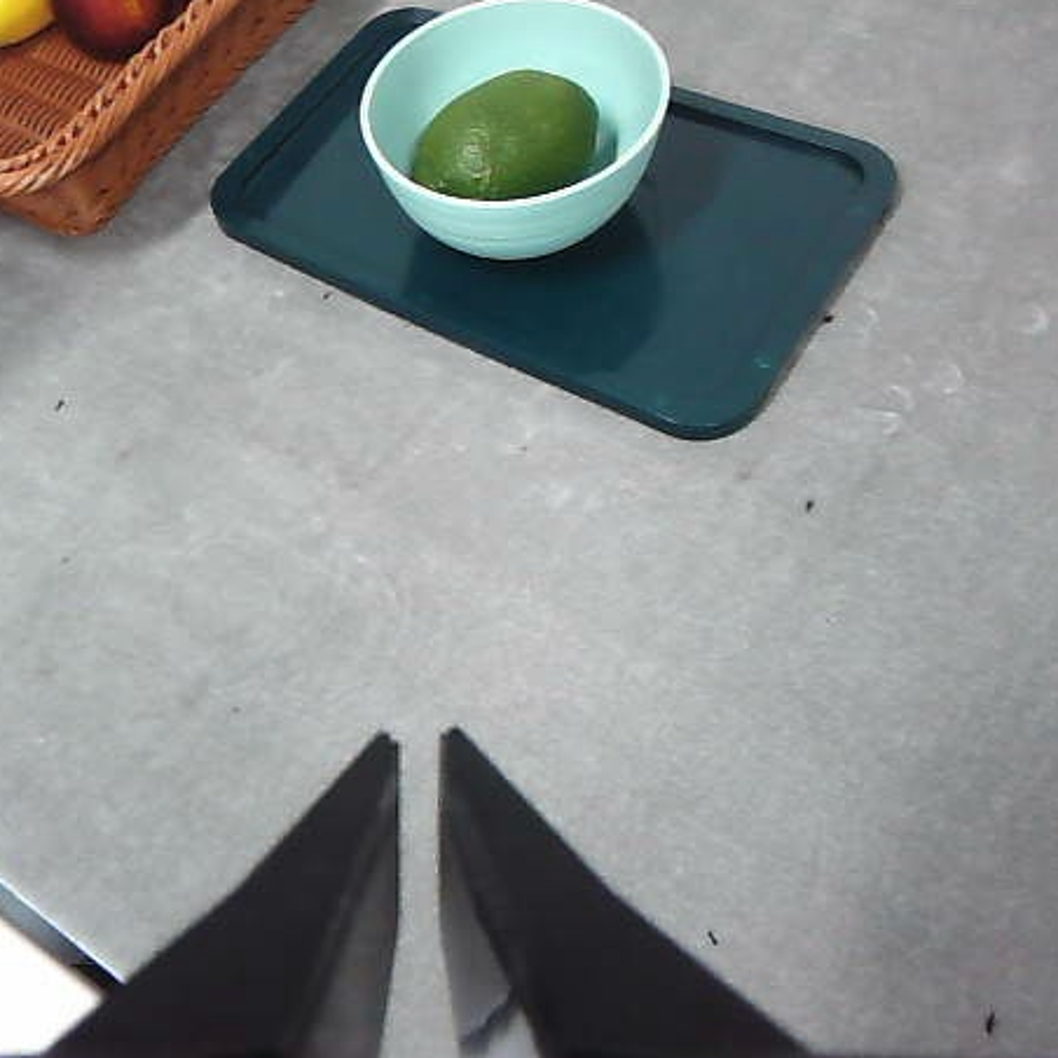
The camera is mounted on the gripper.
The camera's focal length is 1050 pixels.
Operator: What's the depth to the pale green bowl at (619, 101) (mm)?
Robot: Looks like 428 mm.
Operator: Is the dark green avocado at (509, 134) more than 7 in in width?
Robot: no
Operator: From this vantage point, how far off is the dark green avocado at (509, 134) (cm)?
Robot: 40.8 cm.
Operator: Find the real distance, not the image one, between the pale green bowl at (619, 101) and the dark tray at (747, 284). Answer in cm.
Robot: Somewhere around 9.1 cm.
